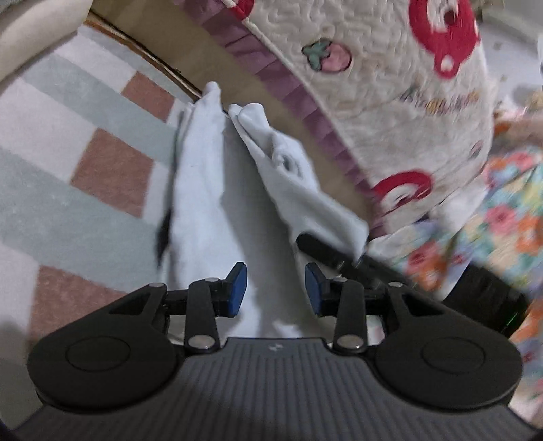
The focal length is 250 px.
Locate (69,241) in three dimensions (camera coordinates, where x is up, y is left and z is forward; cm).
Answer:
(-2.0, 13.6, 12.8)

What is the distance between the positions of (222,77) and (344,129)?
0.251 metres

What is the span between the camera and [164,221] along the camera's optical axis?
21.0cm

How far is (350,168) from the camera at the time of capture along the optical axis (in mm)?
550

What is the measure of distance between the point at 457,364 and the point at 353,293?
4.9cm

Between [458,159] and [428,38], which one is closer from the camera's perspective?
[428,38]

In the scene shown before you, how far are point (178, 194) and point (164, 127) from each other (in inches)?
3.97

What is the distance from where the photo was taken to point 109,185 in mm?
175

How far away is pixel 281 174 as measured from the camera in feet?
0.682

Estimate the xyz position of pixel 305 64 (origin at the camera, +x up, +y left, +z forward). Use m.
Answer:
(0.234, -0.051, 0.354)

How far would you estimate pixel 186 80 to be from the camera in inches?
13.66

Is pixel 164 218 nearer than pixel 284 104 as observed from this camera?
Yes

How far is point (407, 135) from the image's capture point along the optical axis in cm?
49.3

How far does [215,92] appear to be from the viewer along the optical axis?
0.313 metres

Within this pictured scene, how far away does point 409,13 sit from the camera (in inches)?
11.03

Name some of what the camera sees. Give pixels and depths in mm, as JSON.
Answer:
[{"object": "quilted bedspread", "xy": [390, 102], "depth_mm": 424}, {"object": "checked rug", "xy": [85, 170], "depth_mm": 158}, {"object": "white garment", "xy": [200, 204], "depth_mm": 229}]

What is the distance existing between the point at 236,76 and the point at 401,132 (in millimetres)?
363

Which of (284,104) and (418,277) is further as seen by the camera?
(418,277)
